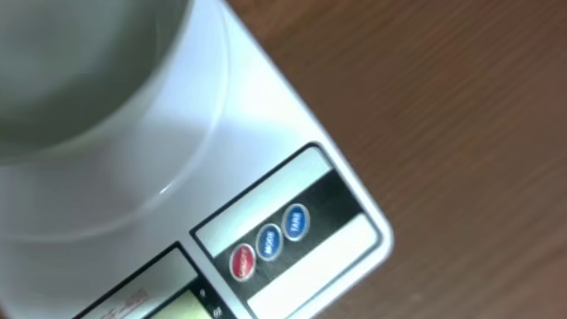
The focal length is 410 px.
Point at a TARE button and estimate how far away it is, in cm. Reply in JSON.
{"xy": [298, 218], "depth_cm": 17.9}
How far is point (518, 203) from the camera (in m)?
0.206
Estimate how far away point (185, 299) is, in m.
0.173
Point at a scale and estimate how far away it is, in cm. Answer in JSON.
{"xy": [190, 243], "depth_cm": 17.3}
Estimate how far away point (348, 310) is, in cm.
19.6
